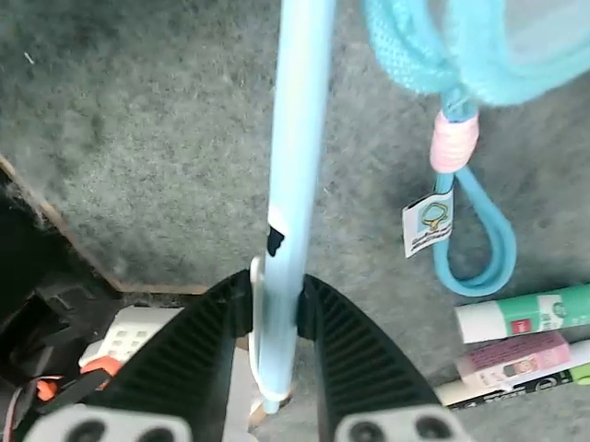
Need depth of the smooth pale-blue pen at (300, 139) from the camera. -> approx. 10.1 centimeters
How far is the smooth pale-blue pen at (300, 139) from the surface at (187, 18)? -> approx. 10.0 centimeters
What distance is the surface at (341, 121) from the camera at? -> approx. 18.3 centimeters
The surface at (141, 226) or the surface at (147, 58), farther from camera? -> the surface at (141, 226)
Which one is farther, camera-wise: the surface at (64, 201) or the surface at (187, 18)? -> the surface at (64, 201)
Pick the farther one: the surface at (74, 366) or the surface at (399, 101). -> the surface at (74, 366)
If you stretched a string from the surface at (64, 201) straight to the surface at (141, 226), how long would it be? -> approx. 3.8 centimeters
